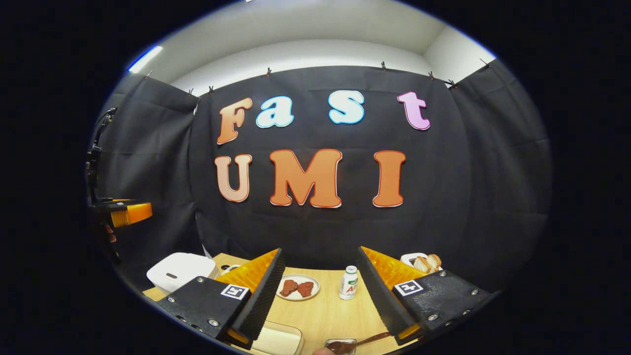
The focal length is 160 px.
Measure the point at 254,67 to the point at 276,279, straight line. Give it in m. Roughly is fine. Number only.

1.43

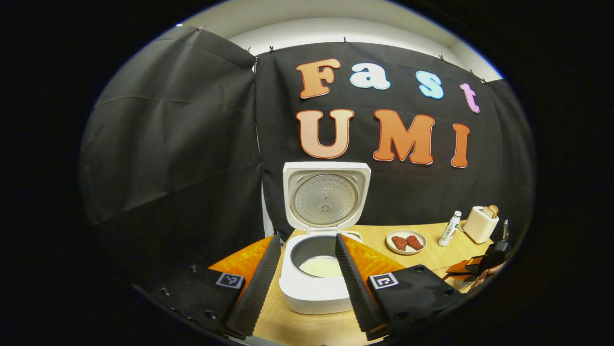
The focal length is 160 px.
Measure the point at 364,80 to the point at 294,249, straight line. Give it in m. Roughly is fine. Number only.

0.99

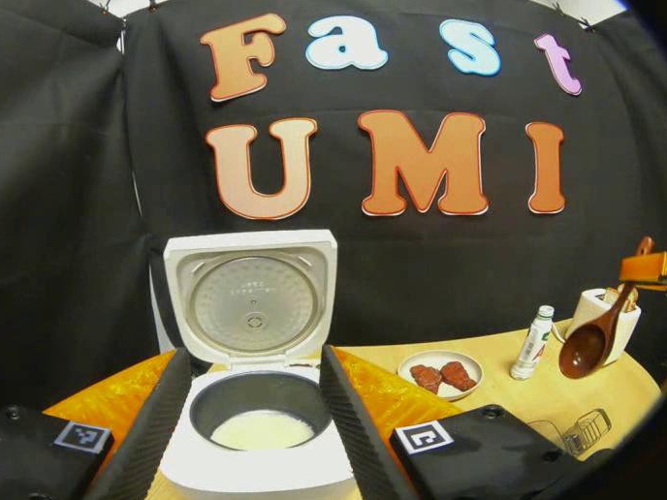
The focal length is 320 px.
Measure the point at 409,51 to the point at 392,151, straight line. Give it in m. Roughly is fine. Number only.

0.36

